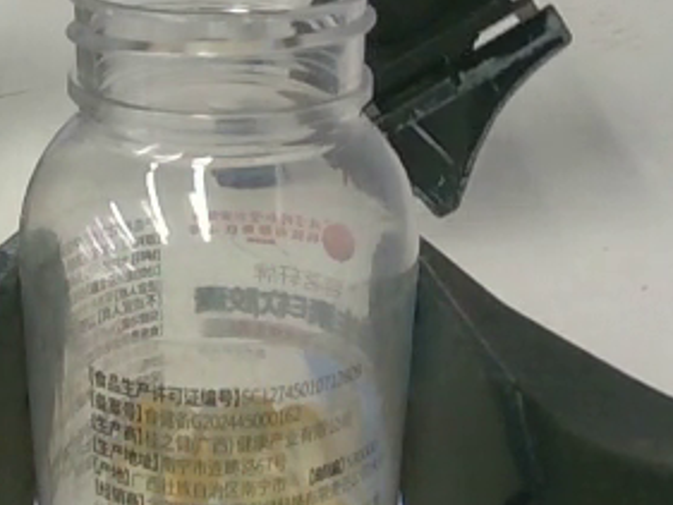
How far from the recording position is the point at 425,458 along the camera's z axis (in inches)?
4.74

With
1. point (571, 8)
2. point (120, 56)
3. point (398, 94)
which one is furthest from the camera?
point (571, 8)

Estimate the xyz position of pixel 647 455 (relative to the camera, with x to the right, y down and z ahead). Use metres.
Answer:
(0.020, 0.013, 0.065)

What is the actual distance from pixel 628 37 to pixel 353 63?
0.566 meters

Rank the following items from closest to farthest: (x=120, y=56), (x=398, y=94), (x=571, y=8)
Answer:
(x=120, y=56) → (x=398, y=94) → (x=571, y=8)

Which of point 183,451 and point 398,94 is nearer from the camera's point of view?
point 183,451

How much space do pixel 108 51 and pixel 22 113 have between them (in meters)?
0.545

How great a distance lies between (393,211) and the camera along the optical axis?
0.117 m

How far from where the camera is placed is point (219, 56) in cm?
9.9

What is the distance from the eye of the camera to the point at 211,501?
11.0cm

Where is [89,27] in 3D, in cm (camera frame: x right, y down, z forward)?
(-2.8, -2.6, 10.2)

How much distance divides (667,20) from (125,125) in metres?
0.604

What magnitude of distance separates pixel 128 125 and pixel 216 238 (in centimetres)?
1.6

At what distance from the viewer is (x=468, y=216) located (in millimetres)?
533

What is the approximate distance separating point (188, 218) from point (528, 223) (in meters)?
0.443

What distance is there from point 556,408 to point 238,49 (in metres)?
0.048

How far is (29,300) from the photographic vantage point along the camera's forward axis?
0.114 metres

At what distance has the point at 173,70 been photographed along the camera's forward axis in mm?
100

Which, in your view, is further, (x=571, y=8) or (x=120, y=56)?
(x=571, y=8)

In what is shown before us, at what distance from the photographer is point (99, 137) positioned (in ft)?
0.350

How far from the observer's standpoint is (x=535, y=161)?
55.8 cm

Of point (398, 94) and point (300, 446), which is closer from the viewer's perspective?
point (300, 446)

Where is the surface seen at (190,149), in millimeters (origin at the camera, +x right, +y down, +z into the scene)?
(-16, -12, 103)
